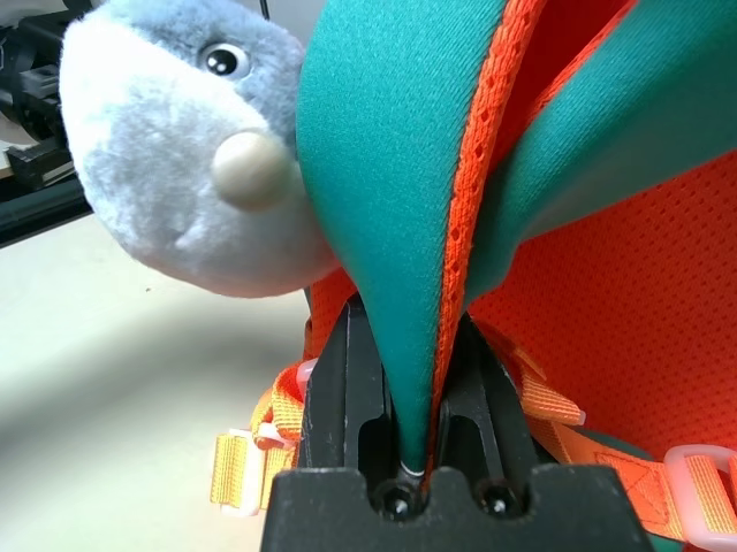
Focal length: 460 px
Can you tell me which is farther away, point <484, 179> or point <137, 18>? point <137, 18>
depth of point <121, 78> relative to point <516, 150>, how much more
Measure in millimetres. 20 mm
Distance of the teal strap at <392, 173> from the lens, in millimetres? 71 mm
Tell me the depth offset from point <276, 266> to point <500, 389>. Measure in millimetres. -21 mm
